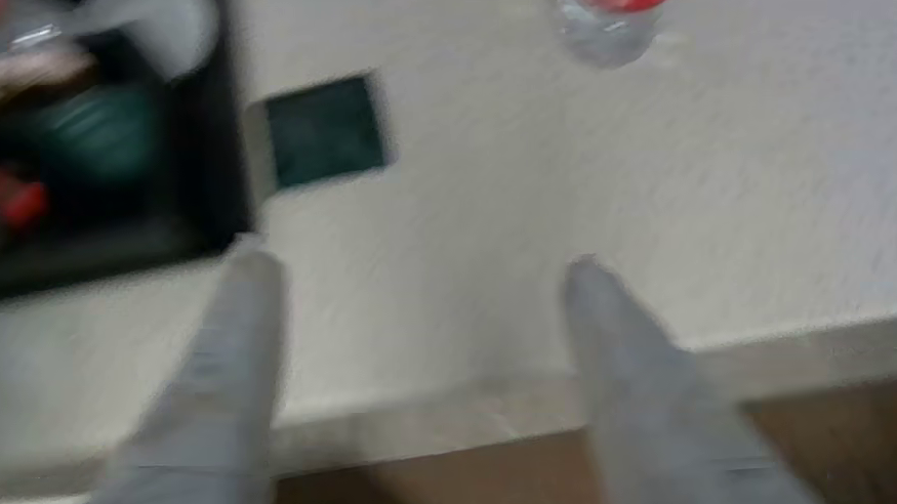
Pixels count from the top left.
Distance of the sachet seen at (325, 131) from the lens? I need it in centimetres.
44.1 cm.
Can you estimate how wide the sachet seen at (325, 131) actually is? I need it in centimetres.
7.7 cm.
